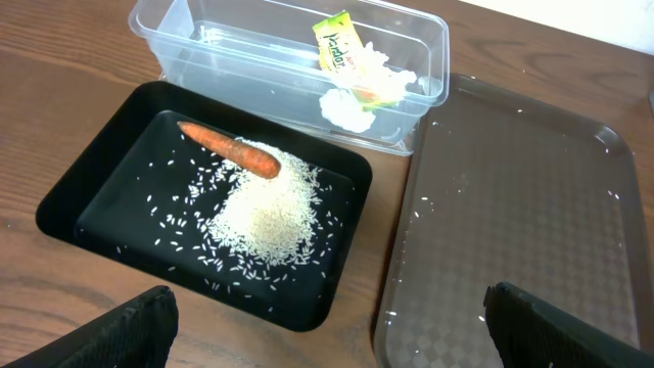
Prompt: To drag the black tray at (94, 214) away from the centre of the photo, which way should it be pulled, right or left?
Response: left

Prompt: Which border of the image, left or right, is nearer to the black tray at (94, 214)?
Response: left

